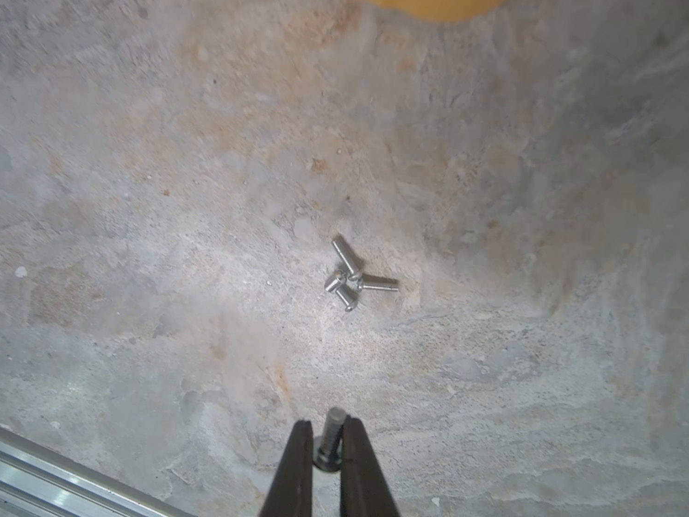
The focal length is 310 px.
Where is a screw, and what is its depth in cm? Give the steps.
Position in the image: (341, 245)
Endpoints: (336, 236), (357, 280)
Size in the image = √((357 - 336)² + (280 - 236)²) = 49 px
Actual size ≈ 2.5 cm
Distance from the camera = focal length × actual size / size in the image = 310 × 2.5 / 49 = 15.8 cm
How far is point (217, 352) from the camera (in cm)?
20.2
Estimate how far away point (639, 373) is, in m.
0.171
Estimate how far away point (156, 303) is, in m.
0.199
